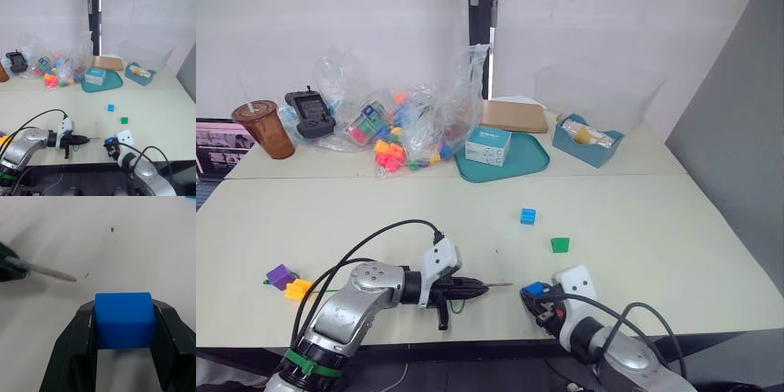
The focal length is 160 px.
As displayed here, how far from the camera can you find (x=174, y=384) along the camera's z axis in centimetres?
6.4

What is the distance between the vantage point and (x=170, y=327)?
0.063 metres

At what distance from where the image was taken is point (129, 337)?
0.080 metres

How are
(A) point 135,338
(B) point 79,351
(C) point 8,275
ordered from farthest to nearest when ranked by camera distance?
(C) point 8,275 → (A) point 135,338 → (B) point 79,351

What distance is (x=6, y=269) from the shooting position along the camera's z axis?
11.1 cm

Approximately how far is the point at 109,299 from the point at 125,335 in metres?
0.019

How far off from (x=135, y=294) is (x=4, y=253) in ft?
0.320

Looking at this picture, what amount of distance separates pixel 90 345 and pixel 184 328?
0.127 feet

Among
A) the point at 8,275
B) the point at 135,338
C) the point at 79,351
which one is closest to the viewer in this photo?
the point at 79,351

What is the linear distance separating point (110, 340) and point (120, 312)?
0.64 inches

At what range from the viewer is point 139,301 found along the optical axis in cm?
7.8

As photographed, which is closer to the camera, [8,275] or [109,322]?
[109,322]

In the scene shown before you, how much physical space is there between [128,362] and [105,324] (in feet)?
0.102

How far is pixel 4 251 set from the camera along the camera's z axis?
0.117 metres

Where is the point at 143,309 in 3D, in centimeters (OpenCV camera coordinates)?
(2.2, 0.7, 7.6)

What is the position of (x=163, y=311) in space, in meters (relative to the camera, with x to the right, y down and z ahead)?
(0.030, 0.008, 0.071)

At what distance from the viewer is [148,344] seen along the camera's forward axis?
0.270ft

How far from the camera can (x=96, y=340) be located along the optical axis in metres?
0.077

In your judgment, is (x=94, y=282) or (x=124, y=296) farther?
(x=94, y=282)

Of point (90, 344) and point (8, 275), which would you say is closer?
point (90, 344)

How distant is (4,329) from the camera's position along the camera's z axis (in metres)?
0.120

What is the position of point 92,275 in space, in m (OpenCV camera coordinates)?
(-0.005, -0.015, 0.132)

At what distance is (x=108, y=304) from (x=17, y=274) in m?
0.073
